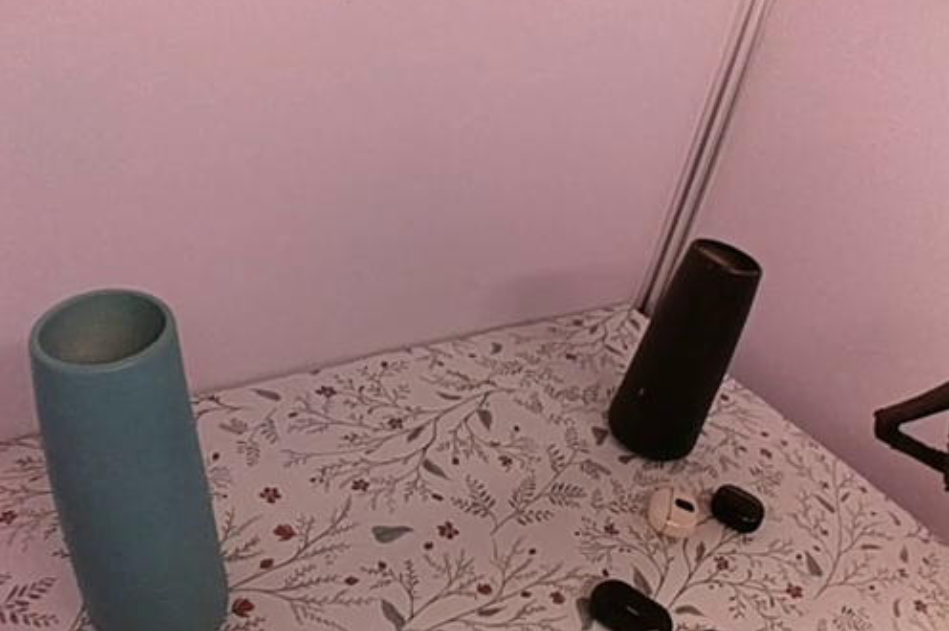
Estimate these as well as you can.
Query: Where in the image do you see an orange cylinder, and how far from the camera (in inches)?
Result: I don't see the orange cylinder anywhere in the frame.
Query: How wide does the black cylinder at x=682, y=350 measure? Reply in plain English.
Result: The width across the black cylinder at x=682, y=350 works out to 3.4 inches.
